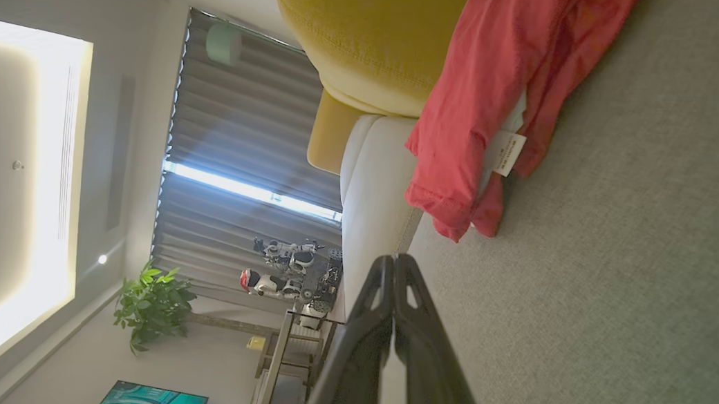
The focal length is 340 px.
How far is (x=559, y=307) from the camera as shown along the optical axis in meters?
0.166

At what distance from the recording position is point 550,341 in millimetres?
164

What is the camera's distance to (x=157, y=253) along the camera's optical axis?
409.7 centimetres

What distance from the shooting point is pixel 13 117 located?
7.421ft

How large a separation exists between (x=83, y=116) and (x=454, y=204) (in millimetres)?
3356

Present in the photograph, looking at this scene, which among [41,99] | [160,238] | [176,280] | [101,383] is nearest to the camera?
[41,99]

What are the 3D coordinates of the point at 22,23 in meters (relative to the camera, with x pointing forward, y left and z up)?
(2.244, 2.043, 1.086)

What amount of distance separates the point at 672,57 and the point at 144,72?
4.184m

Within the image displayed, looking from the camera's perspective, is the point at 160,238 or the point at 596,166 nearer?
the point at 596,166

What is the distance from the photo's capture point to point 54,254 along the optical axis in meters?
2.801

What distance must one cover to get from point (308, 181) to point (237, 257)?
124.7 cm

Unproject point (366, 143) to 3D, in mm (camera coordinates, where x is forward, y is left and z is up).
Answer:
(1546, -36, 257)

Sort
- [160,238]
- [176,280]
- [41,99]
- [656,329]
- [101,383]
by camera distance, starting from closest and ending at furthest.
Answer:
1. [656,329]
2. [41,99]
3. [101,383]
4. [176,280]
5. [160,238]

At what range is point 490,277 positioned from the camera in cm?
22.9

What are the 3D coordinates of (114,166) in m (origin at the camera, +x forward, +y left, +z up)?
(3.445, 2.309, 0.324)

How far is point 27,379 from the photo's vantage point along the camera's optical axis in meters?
2.555

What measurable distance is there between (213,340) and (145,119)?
2307mm

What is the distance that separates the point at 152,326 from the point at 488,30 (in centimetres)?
393.4

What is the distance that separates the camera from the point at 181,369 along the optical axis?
3018 millimetres

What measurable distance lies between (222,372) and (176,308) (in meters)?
0.810

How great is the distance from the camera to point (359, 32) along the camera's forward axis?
523 mm

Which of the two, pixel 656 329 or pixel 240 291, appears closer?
pixel 656 329

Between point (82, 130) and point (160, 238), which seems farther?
point (160, 238)
